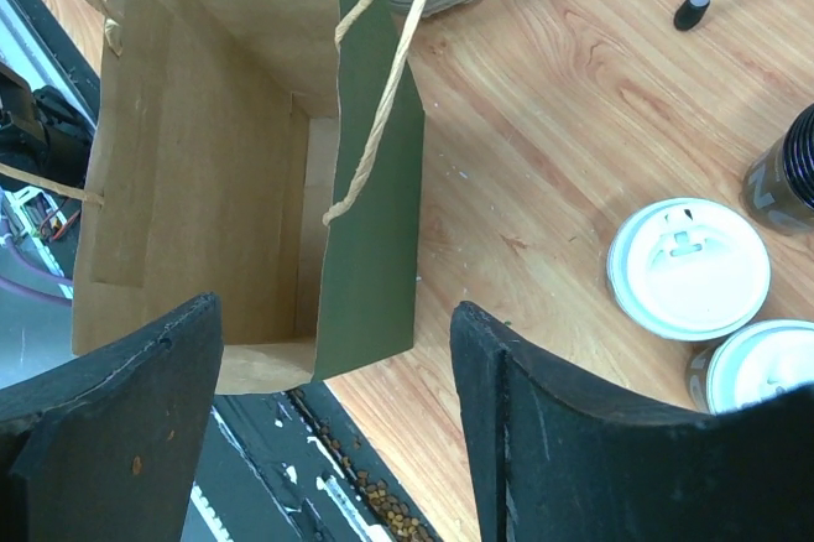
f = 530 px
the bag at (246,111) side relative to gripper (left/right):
Left
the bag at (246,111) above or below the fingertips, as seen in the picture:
Above
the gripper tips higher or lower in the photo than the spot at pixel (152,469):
Higher
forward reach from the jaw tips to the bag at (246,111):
0.231 m
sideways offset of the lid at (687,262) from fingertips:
Right by 0.210 m
